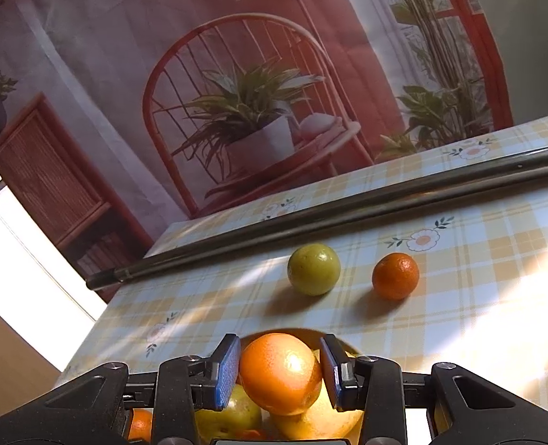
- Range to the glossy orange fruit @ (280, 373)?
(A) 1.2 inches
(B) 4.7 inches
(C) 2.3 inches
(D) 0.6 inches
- B
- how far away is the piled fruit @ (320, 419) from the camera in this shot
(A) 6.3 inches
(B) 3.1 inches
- A
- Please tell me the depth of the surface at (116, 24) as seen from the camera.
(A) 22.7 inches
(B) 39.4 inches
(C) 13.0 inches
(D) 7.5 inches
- A
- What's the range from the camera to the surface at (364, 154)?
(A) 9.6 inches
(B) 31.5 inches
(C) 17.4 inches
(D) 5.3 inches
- B
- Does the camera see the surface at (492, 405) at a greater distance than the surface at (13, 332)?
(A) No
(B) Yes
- A
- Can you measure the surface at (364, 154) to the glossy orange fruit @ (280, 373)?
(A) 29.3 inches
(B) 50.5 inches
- A
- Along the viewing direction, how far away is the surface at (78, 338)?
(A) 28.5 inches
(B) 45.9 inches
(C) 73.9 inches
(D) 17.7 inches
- B
